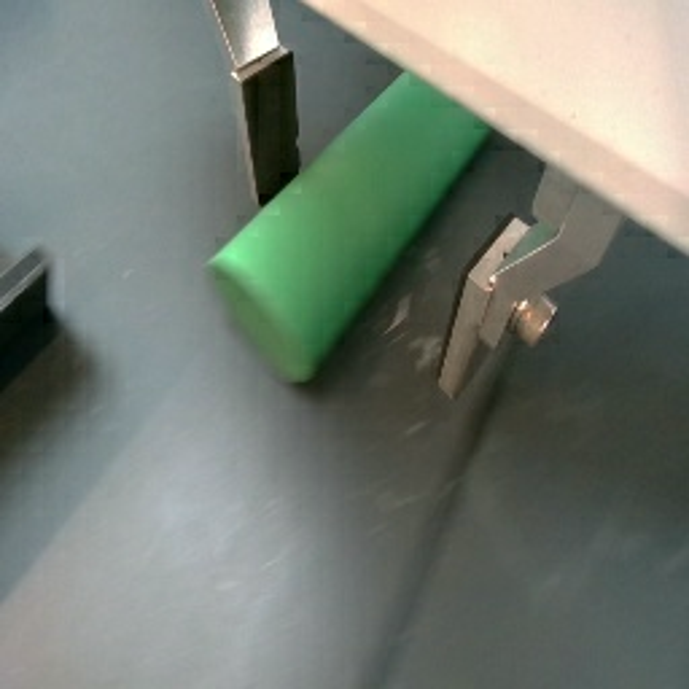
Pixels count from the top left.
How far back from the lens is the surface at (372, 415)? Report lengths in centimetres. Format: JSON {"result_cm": 14.0}
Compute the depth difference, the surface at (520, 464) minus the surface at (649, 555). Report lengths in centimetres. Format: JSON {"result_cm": 3.0}
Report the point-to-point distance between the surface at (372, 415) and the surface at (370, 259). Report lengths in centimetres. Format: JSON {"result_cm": 4.0}
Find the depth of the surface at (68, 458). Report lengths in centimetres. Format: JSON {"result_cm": 12.9}
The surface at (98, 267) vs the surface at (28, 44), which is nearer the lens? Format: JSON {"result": "surface at (98, 267)"}
